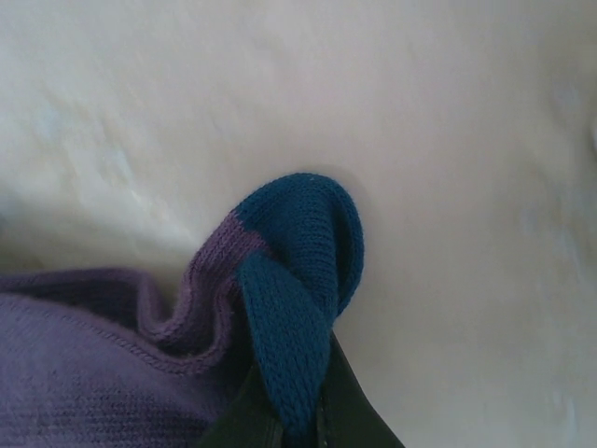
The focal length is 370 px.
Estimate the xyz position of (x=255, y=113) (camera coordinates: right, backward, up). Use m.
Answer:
(-0.011, -0.094, 0.028)

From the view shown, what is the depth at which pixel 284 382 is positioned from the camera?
0.214 feet

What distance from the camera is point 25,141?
9.5 cm

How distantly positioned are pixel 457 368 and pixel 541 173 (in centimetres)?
5.8

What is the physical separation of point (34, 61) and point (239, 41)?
2.05 inches

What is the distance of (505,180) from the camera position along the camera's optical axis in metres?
0.10

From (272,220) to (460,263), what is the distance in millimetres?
52

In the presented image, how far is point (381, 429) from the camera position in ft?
0.17

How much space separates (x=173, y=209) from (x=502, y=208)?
0.09 m

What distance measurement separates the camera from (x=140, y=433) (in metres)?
0.08

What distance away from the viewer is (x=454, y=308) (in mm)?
100

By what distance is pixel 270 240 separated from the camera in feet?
0.30

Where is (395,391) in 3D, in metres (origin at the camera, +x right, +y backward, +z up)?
(0.028, -0.103, -0.048)

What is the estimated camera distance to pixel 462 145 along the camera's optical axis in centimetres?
9.5

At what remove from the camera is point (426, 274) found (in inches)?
3.91

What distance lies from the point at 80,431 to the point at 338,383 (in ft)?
0.20

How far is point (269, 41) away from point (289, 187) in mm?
37

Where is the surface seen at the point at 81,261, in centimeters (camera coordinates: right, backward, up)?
(-5.8, -9.8, -1.1)
